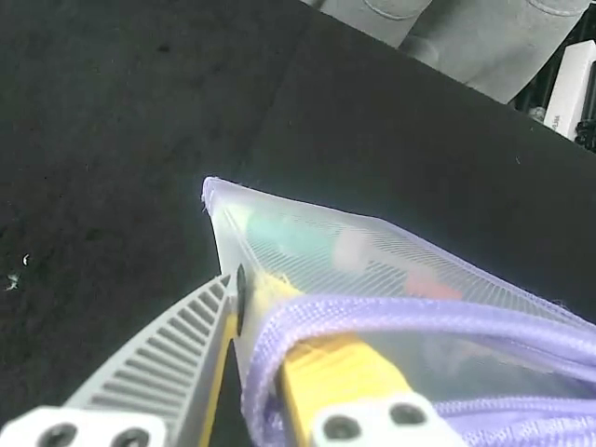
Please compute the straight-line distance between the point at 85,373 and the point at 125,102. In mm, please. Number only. 178
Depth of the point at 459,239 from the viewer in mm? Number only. 318
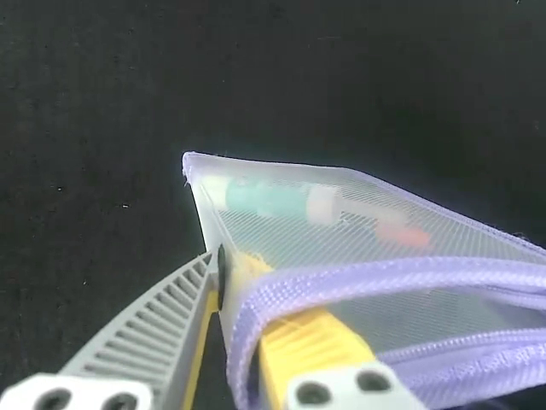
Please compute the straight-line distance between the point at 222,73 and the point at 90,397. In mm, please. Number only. 263
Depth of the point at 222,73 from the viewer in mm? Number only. 297
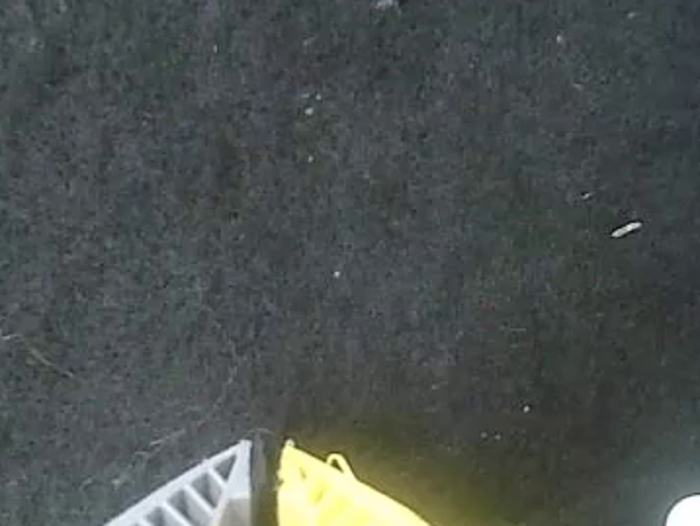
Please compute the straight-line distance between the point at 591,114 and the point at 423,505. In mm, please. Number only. 66
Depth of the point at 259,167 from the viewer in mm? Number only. 142
